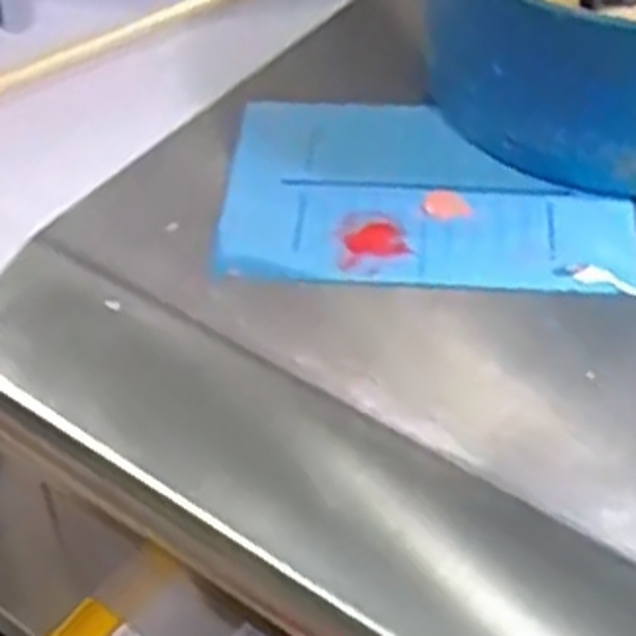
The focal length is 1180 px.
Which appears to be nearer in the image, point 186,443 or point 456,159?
point 186,443

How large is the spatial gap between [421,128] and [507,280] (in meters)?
0.051

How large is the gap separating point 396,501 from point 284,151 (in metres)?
0.094

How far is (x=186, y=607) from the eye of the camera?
34.6cm

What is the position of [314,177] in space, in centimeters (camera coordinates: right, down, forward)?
(-0.1, -3.0, 25.1)

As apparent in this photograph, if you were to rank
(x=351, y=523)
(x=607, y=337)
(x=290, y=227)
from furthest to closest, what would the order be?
(x=290, y=227) > (x=607, y=337) > (x=351, y=523)

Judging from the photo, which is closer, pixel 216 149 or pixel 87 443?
pixel 87 443

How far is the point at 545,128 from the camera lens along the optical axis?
0.787 feet

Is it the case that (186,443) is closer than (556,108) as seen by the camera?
Yes

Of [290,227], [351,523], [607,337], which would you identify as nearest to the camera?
[351,523]

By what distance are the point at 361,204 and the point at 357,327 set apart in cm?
3.6

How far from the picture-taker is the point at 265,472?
20.2 cm

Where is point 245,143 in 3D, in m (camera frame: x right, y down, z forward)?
(-0.016, -0.038, 0.258)

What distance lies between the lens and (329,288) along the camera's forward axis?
0.744 ft

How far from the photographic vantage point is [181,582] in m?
0.345

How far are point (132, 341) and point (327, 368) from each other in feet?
0.126

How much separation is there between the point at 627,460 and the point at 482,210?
0.223 feet

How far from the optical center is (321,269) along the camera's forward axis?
0.231 metres

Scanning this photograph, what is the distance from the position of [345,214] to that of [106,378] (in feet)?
0.197

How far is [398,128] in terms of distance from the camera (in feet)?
0.856

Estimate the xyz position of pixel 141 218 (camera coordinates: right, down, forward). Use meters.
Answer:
(-0.037, -0.021, 0.244)

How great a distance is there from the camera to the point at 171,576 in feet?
1.138

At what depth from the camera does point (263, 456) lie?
0.203m
